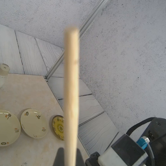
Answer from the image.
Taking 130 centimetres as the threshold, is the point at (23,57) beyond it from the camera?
no
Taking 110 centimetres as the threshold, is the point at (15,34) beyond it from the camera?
no
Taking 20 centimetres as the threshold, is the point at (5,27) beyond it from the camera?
yes
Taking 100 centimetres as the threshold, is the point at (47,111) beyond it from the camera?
no
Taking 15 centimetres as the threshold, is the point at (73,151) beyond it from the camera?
no
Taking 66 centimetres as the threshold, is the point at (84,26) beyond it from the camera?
yes
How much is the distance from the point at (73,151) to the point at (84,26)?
85.2 centimetres
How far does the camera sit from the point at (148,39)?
69.1 centimetres
